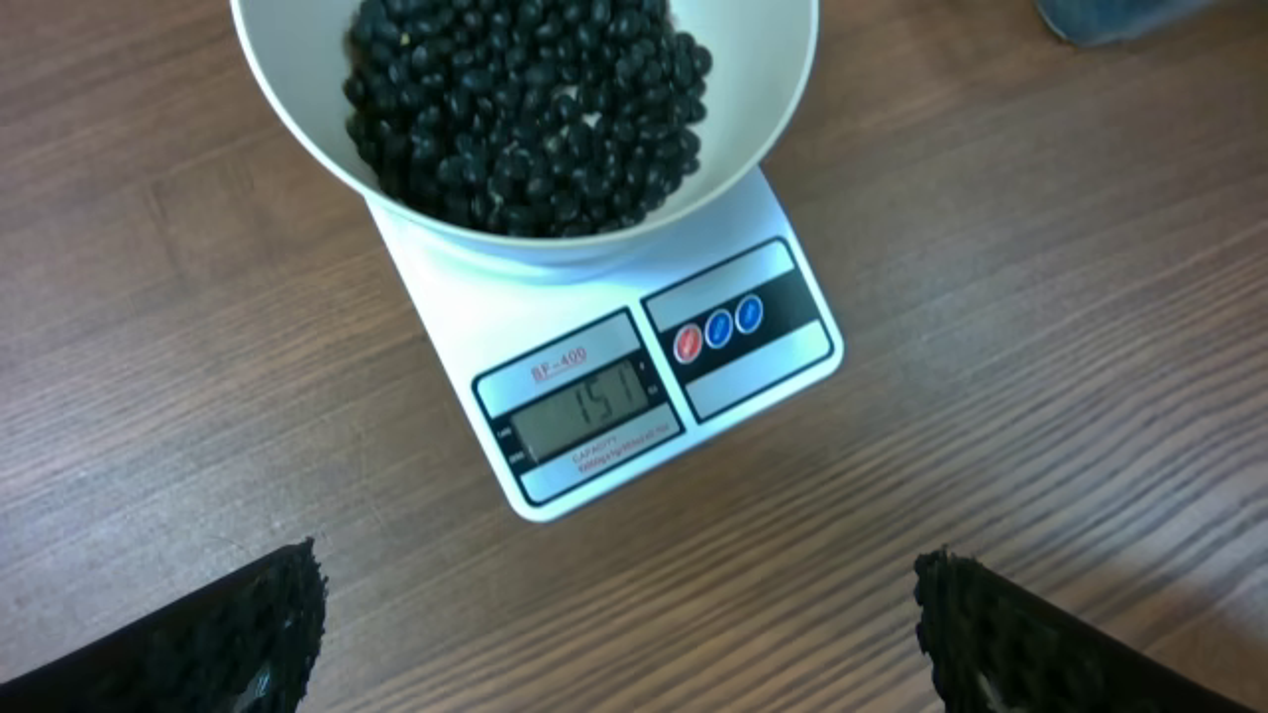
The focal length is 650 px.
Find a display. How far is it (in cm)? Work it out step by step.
Pixel: (605, 397)
Edge pixels: (522, 440), (638, 381)
Size in the image = √((638 - 522)² + (440 - 381)²) = 130 px
Real size ≈ 5.1 cm
Depth = focal length × real size / size in the image = 650 × 5.1 / 130 = 25.5 cm
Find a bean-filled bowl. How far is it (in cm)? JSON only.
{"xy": [539, 121], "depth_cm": 23.7}
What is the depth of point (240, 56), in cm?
27.2
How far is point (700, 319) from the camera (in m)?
0.26
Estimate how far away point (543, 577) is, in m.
0.26
